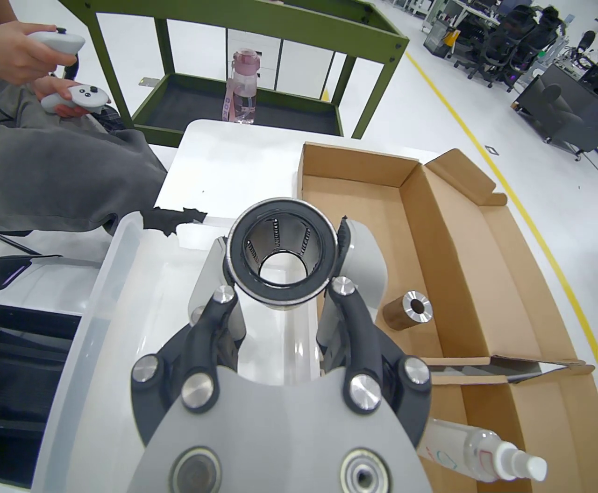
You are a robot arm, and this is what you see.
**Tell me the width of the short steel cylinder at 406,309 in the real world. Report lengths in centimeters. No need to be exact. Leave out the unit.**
4

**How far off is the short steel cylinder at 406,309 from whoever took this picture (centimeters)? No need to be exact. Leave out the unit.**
26

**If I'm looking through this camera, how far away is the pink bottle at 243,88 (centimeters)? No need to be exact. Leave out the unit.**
68

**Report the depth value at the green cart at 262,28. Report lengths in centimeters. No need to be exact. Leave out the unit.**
42

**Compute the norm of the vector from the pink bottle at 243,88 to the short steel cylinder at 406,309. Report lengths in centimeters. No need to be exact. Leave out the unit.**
75

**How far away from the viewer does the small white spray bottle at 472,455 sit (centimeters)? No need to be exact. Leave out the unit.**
16

